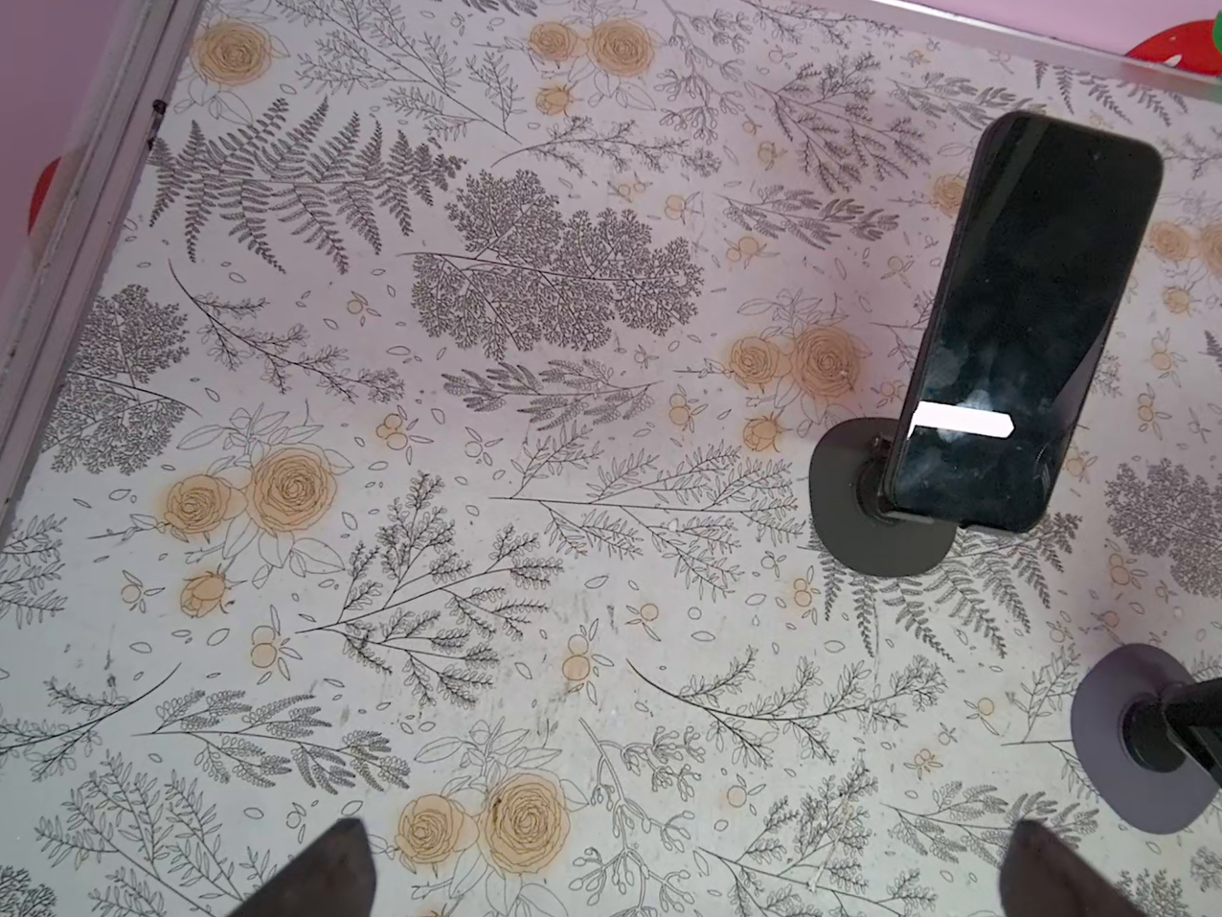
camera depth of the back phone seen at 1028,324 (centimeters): 25
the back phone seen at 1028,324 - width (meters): 0.07
